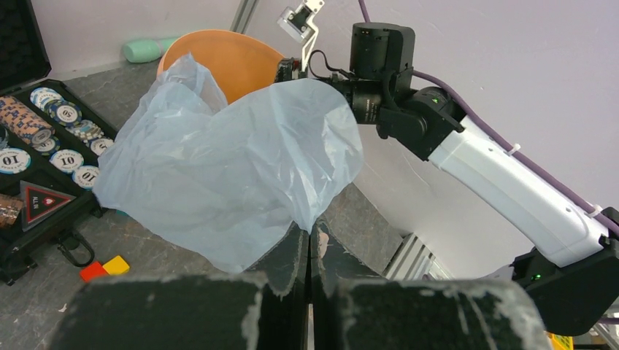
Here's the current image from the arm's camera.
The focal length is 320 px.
Operator: So how far away from us is the surface at <391, 57> in this picture in centimetres?
Robot: approximately 34.4 cm
Operator: From the camera, how far is the surface at <436, 246> in centimetres?
Robot: approximately 82.6 cm
Operator: Say which is nearer to the lens: the surface at <42, 225> or the surface at <590, 237>.
Robot: the surface at <590, 237>
Operator: Which of the two, the surface at <602, 223> or the surface at <507, 254>, is further from the camera?
Robot: the surface at <507, 254>
Operator: Find the depth of the surface at <479, 232>. [centimetres]
Robot: approximately 73.3 cm
Operator: Measure the surface at <391, 57> to the surface at <507, 254>, straight line. [centimetres]
Robot: approximately 60.5 cm
